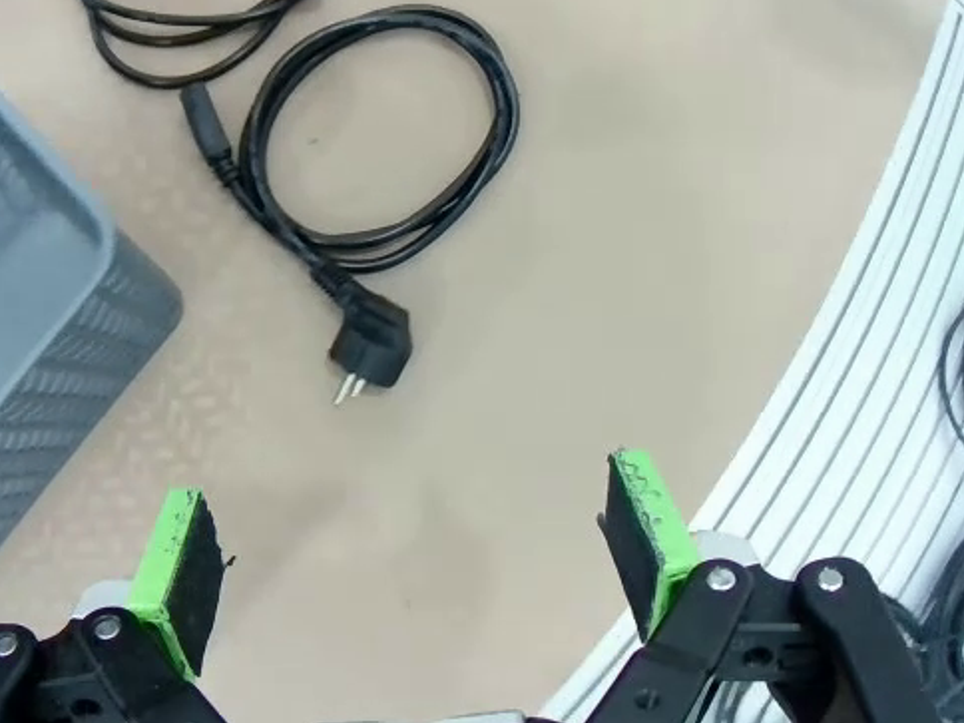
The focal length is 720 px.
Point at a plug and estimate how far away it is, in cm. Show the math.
Position in the image: (373, 347)
Edge pixels: (333, 343), (411, 343)
Size in the image = 411 - 333 = 78 px
True size ≈ 3.6 cm
Distance from the camera = focal length * true size / size in the image = 720 * 3.6 / 78 = 33.2 cm
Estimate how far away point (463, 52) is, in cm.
40.1
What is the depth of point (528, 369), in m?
0.364
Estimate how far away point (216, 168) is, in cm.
37.1
